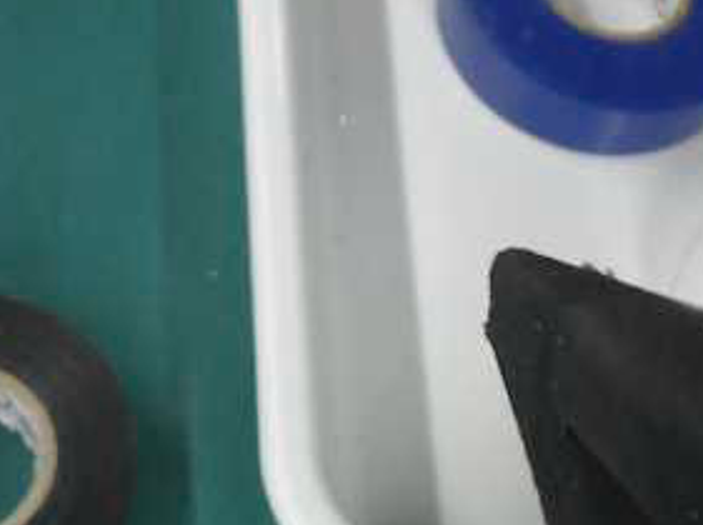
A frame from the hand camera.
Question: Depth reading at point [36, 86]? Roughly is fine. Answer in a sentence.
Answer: From the lens, point [36, 86] is about 346 millimetres away.

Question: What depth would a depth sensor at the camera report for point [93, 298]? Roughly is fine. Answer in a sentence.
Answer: Relative to the camera, point [93, 298] sits at a depth of 326 millimetres.

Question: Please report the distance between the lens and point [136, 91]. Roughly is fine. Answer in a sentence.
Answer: The distance between the lens and point [136, 91] is 350 millimetres.

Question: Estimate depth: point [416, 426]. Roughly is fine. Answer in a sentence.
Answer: The camera is separated from point [416, 426] by 326 millimetres.

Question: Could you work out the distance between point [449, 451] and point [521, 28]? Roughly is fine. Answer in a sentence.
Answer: The real-world distance between point [449, 451] and point [521, 28] is approximately 93 millimetres.

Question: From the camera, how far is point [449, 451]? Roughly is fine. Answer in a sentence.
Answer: The z-distance from the camera to point [449, 451] is 325 millimetres.

